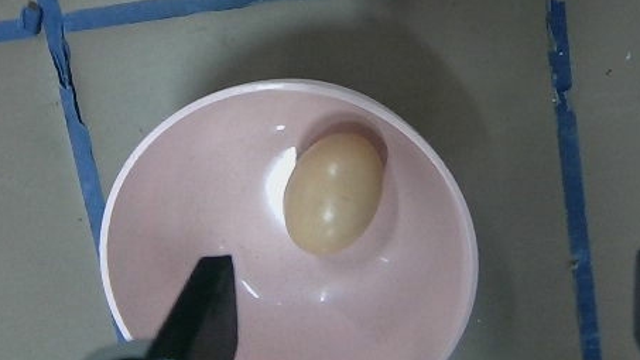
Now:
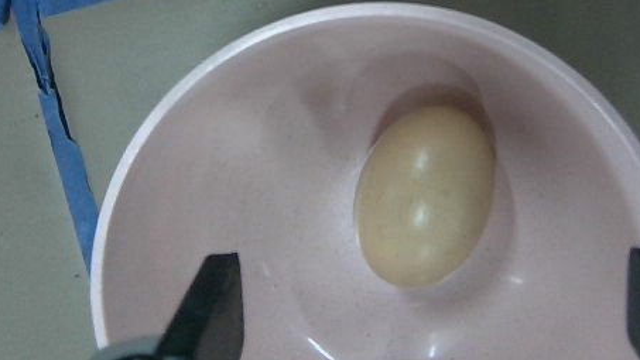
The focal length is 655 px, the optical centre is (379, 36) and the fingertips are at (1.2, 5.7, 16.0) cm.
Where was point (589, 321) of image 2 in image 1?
[429, 288]
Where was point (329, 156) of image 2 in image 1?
[270, 155]
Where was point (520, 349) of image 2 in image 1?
[386, 300]
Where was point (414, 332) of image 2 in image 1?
[319, 281]
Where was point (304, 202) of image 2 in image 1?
[249, 184]
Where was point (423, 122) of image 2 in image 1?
[336, 146]
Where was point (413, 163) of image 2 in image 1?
[326, 175]
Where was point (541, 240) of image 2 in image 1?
[412, 229]
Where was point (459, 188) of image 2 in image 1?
[355, 196]
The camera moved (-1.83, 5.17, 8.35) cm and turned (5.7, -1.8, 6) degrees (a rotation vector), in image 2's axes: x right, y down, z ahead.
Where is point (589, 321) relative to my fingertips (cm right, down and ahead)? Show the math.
Same point in image 1: (429, 288)
Lens distortion: small
Corrected for the turn = (429, 288) rotated by (-5.7, 1.8, -6) degrees = (483, 359)
Disparity in x = 483 - 589 = -106 px
Pixels from centre = 483 - 379 = 104 px
Depth = (focal length * move right - pixels from centre * move ahead) / disparity = (655 * (-1.83) - 104 * 8.35) / (-106) = (-1198.65 - 868.4) / (-106) = -2067.05 / (-106) = 19.5 cm
Right of the camera = (x - centre x) * depth / focal length = (589 - 379) * 19.5 / 655 = 6.3 cm
Down from the camera = (y - centre y) * depth / focal length = (321 - 36) * 19.5 / 655 = 8.5 cm
Offset = (right, down, depth) - fingertips = (6.3, 8.5, 19.5) - (1.2, 5.7, 16.0) = (5.1, 2.8, 3.5) cm
Would closing now pinch that exact spot? no
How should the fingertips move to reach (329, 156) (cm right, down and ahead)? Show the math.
Same point in image 1: (270, 155)
Lens distortion: small
Corrected for the turn = (270, 155) rotated by (-5.7, 1.8, -6) degrees = (305, 233)
Disparity in y = 233 - 156 = 77 px
Pixels from centre = 233 - 36 = 197 px
Depth = (focal length * move down - pixels from centre * move ahead) / disparity = (655 * 5.17 - 197 * 8.35) / 77 = (3386.35 - 1644.95) / 77 = 1741.4 / 77 = 22.6 cm
Right of the camera = (x - centre x) * depth / focal length = (329 - 379) * 22.6 / 655 = -1.7 cm
Down from the camera = (y - centre y) * depth / focal length = (156 - 36) * 22.6 / 655 = 4.1 cm
Offset = (right, down, depth) - fingertips = (-1.7, 4.1, 22.6) - (1.2, 5.7, 16.0) = (-2.9, -1.6, 6.6) cm
Would closing now pinch that exact spot? no
